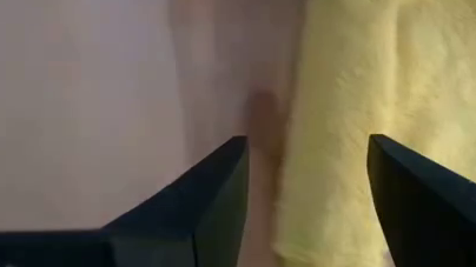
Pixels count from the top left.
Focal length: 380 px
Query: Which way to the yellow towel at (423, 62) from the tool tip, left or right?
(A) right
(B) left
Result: (A)
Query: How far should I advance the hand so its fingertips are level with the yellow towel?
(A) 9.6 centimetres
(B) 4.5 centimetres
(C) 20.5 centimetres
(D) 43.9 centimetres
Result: (A)
